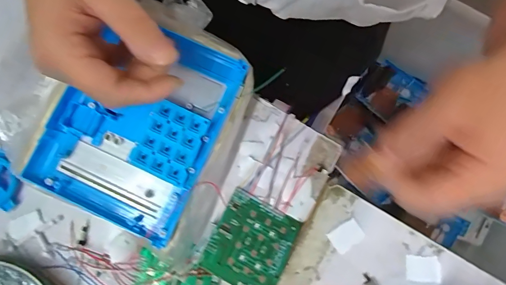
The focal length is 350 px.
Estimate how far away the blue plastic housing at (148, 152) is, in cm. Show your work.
Edges: (177, 33), (90, 213)
True span ≈ 17.1 cm
Span in the image = √((177 - 90)² + (213 - 33)²) = 200 px
Depth = focal length × true span / span in the image = 350 × 17.1 / 200 = 29.9 cm
